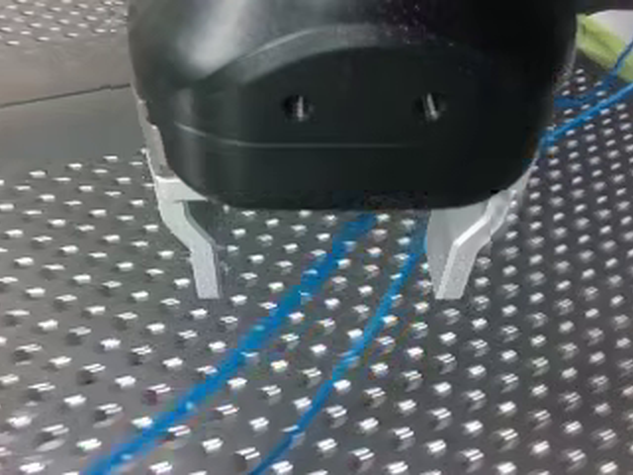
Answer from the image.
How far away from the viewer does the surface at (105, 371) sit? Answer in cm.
Depth: 23.9 centimetres.
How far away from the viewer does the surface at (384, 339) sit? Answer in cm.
Depth: 27.6 centimetres.
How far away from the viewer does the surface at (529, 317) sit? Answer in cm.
Depth: 30.5 centimetres.
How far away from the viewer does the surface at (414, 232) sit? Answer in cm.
Depth: 33.2 centimetres.
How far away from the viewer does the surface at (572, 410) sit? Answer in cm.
Depth: 26.8 centimetres.
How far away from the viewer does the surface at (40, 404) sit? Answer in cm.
Depth: 22.4 centimetres.
